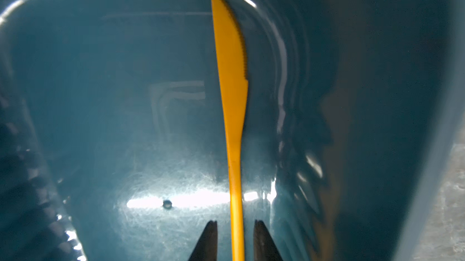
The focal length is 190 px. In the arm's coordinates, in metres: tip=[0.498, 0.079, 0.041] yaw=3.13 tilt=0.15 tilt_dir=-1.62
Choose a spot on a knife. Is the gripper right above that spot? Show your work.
Knife: at (232, 94)
Going straight down, the gripper lands at: (232, 205)
Gap right in the picture: about 0.000 m
Gap up in the picture: about 0.062 m
Picture right, in the arm's axes = (cos(yaw), sin(yaw)) = (cos(3.13), sin(3.13)) = (-1.000, 0.012)
Picture up, in the arm's axes = (-sin(yaw), cos(yaw)) = (-0.012, -1.000)
Move = gap right * picture right + gap up * picture up = 0.000 * (-1.000, 0.012) + 0.062 * (-0.012, -1.000) = (-0.001, -0.062) m
New position = tip + move = (0.498, 0.079) + (-0.001, -0.062) = (0.497, 0.017) m
Length of the move = sqrt((-0.001)^2 + (-0.062)^2) = 0.062 m
Lined up (within 0.02 m)? 0.062 >= 0.02, so no
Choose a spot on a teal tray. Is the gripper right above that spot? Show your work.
Teal tray: at (80, 79)
Going straight down, the gripper lands at: (232, 205)
Gap right in the picture: about -0.072 m
Gap up in the picture: about 0.068 m
Picture right, in the arm's axes = (cos(yaw), sin(yaw)) = (cos(3.13), sin(3.13)) = (-1.000, 0.012)
Picture up, in the arm's axes = (-sin(yaw), cos(yaw)) = (-0.012, -1.000)
Move = gap right * picture right + gap up * picture up = -0.072 * (-1.000, 0.012) + 0.068 * (-0.012, -1.000) = (0.071, -0.069) m
New position = tip + move = (0.498, 0.079) + (0.071, -0.069) = (0.569, 0.010) m
Length of the move = sqrt(0.071^2 + (-0.069)^2) = 0.099 m
Lined up (within 0.02 m)? 0.099 >= 0.02, so no
